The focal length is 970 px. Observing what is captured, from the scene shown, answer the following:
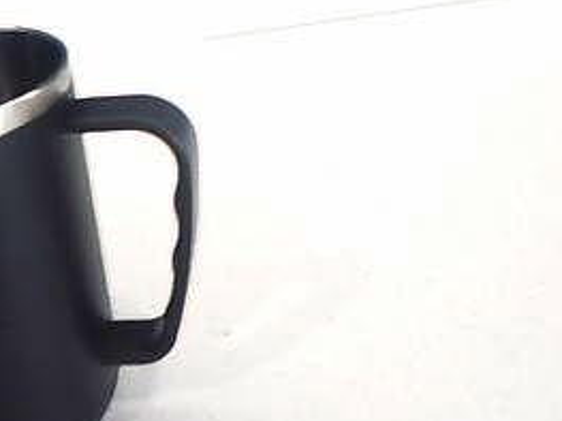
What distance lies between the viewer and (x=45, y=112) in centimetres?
22.5

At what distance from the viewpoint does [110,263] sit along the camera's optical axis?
0.37 metres

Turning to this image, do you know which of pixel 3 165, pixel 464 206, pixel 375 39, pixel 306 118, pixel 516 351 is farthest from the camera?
pixel 375 39

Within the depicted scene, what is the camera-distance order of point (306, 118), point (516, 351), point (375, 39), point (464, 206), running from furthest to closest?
1. point (375, 39)
2. point (306, 118)
3. point (464, 206)
4. point (516, 351)

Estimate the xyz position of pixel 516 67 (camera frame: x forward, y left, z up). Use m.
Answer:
(0.514, -0.121, 0.075)

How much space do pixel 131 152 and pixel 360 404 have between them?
0.671 ft

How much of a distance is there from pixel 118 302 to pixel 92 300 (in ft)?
0.27

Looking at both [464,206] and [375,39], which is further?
[375,39]

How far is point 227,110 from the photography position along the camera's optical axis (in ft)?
1.60

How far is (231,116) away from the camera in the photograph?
0.48m

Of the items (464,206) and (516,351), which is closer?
(516,351)

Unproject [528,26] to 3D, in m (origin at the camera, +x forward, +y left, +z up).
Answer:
(0.567, -0.141, 0.106)

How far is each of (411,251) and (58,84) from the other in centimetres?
17.1

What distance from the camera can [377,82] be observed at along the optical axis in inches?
19.98

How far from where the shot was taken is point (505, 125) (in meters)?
0.45

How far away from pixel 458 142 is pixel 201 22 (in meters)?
0.22

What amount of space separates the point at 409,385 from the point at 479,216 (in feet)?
0.34

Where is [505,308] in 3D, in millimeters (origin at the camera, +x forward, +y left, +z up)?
(327, -71, -31)

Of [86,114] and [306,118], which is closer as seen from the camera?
[86,114]

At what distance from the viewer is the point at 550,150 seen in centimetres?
42.5

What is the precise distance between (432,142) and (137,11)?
0.23 meters

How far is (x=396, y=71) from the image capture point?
0.52 metres

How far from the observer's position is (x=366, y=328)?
12.64 inches
